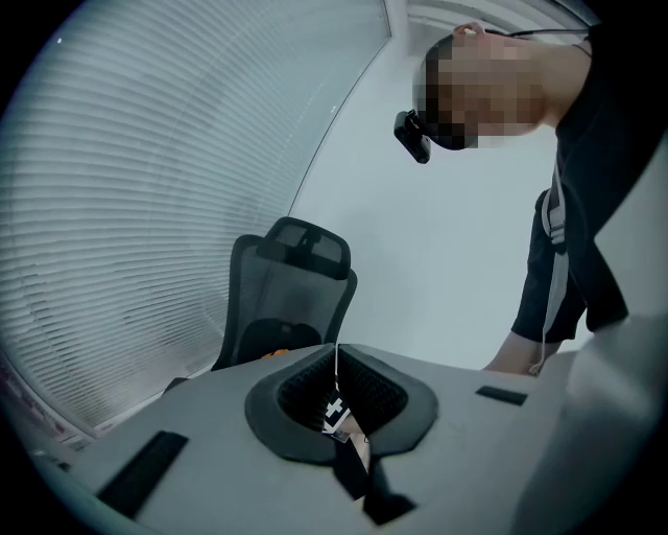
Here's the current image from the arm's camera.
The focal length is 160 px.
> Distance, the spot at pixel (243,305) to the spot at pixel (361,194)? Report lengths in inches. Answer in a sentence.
A straight line from the spot at pixel (243,305) to the spot at pixel (361,194) would be 27 in long.
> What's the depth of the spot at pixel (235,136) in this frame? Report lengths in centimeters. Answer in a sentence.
The estimated depth of the spot at pixel (235,136) from the camera is 34 cm.
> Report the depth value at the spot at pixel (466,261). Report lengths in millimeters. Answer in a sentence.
The spot at pixel (466,261) is at a depth of 654 mm.
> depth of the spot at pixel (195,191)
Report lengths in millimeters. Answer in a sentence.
The spot at pixel (195,191) appears at a camera distance of 338 mm.
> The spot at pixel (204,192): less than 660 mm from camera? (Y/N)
Y.
